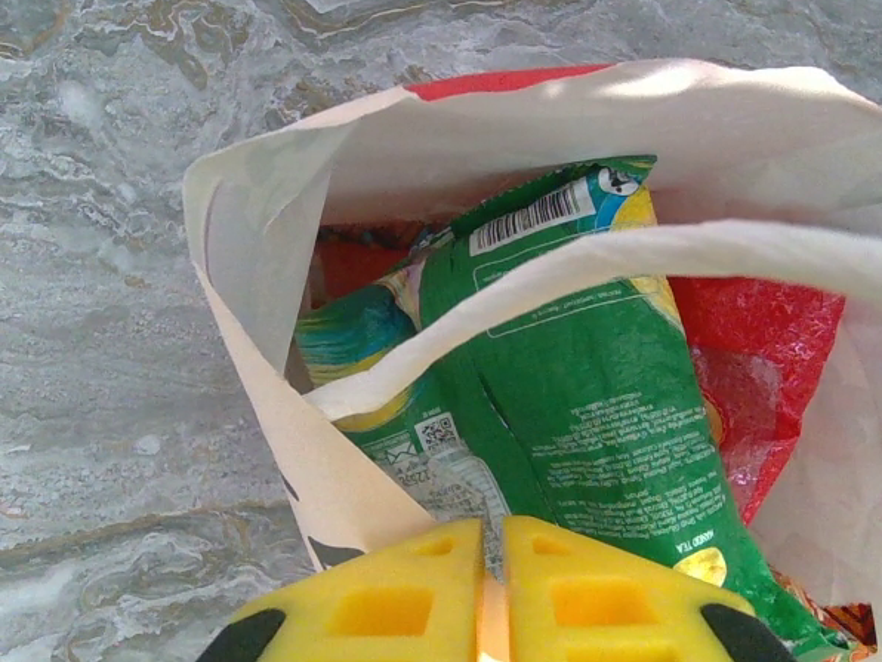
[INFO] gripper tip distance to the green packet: 0.058 m
